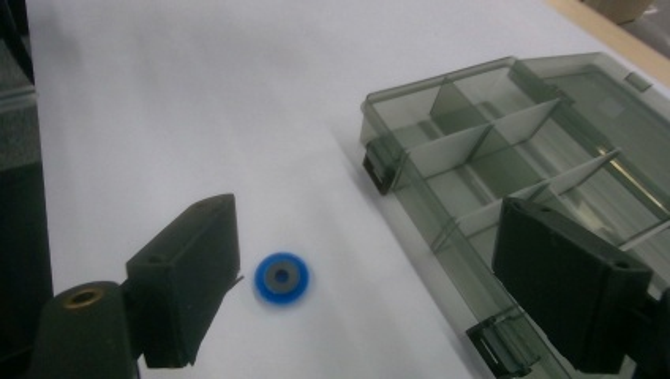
- Let me know the depth of the surface at x=76, y=236.
- 7.6 inches
- i need the depth for the surface at x=242, y=191
- 8.6 inches
- Is it the case that the surface at x=62, y=84 is closer to the camera than the surface at x=207, y=220? Answer yes or no.
- no
